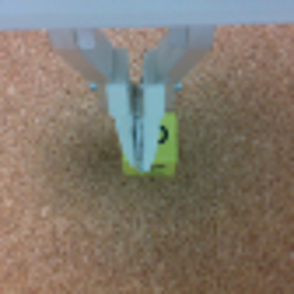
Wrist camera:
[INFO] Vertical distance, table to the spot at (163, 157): 1.4 inches.
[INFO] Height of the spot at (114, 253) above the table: 0.0 inches.
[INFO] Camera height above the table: 9.9 inches.
